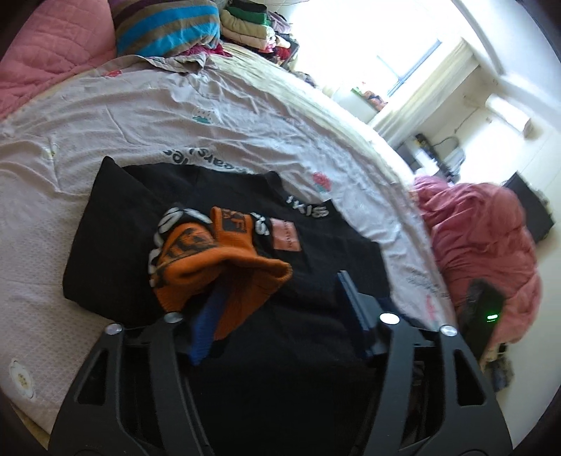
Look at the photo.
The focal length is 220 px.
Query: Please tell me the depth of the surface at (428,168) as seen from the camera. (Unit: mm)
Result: The surface at (428,168) sits 2217 millimeters from the camera.
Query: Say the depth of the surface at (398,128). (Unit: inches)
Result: The estimated depth of the surface at (398,128) from the camera is 99.0 inches.
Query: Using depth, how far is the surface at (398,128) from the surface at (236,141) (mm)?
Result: The vector from the surface at (398,128) to the surface at (236,141) has a length of 3026 millimeters.
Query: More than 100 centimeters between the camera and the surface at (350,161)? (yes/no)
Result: No.
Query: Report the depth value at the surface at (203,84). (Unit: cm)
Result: Seen from the camera, the surface at (203,84) lies at a depth of 45.6 centimeters.
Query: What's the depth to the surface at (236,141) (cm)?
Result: From where the picture was taken, the surface at (236,141) is about 35.5 centimeters away.
